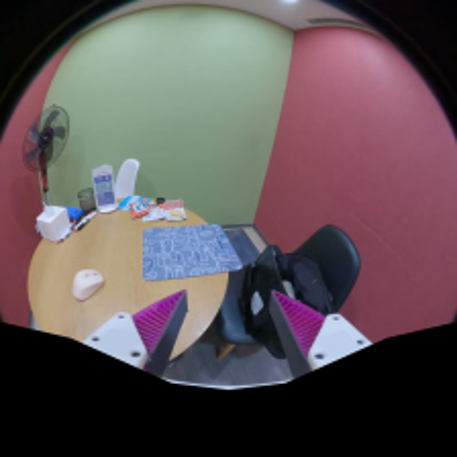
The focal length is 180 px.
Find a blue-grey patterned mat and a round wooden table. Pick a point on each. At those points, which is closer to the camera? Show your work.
Blue-grey patterned mat: at (190, 251), depth ≈ 56.3 cm
Round wooden table: at (103, 256), depth ≈ 46.4 cm
Comparison: 46.4 < 56.3
Answer: round wooden table
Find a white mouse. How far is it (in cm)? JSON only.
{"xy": [86, 284], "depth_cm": 32.5}
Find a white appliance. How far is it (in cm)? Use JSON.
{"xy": [105, 188], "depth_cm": 61.3}
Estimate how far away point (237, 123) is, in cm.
139.6
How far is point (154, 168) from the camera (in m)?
1.375
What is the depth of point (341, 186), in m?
1.015
